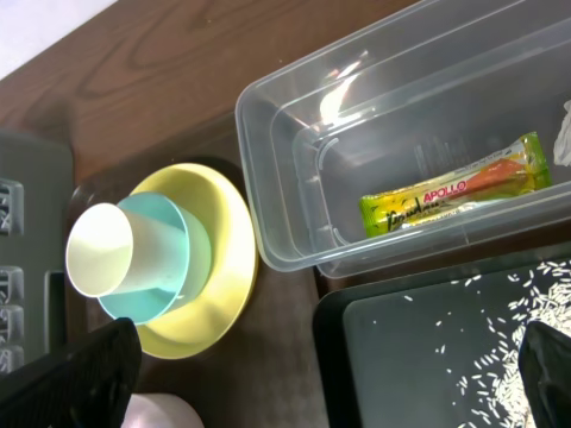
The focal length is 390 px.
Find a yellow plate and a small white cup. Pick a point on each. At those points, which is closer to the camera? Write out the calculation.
Yellow plate: at (187, 331), depth ≈ 36.8 cm
Small white cup: at (126, 249), depth ≈ 30.1 cm
Compare the depths: 30.1 < 36.8
Answer: small white cup
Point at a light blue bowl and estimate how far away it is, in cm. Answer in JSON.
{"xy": [142, 304], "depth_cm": 35.2}
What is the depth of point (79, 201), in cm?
45.5
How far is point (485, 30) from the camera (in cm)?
26.4
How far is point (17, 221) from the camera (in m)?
0.412
